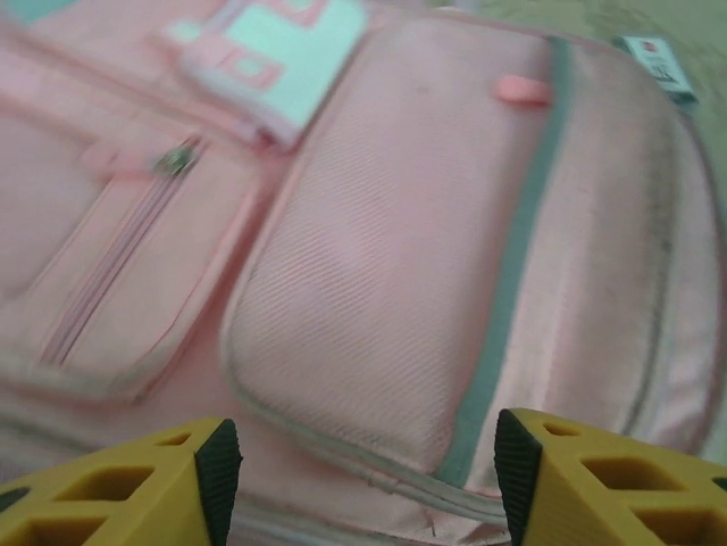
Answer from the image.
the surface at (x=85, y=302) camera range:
163 mm
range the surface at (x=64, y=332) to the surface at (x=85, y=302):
13 mm
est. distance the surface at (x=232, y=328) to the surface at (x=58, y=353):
61 mm
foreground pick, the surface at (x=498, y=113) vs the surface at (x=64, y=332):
the surface at (x=64, y=332)
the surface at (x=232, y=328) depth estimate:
159 mm
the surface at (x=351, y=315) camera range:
167 mm
